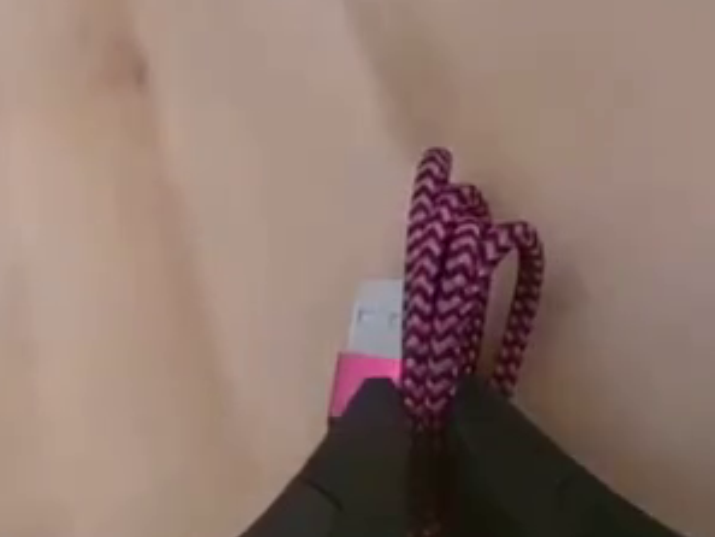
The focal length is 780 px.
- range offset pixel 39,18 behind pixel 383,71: 5.1 cm
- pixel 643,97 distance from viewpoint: 11.4 cm
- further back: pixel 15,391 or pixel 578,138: pixel 15,391
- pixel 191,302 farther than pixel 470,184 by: 2.4 cm
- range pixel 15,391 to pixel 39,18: 9.0 cm
